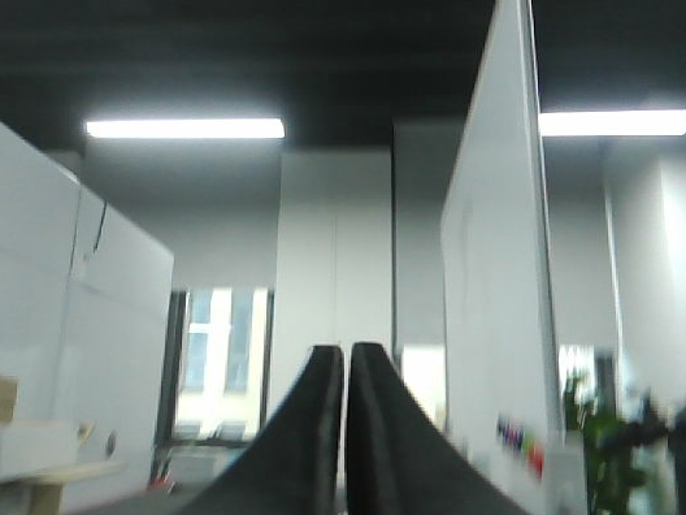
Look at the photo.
I'd like to know which is nearer the camera: pixel (386,461) or pixel (12,316).
Pixel (386,461)
the camera and pixel (361,507) less than 40 millimetres apart?
No
Which one is more distant from the lens: pixel (43,311) or pixel (385,463)?
Pixel (43,311)
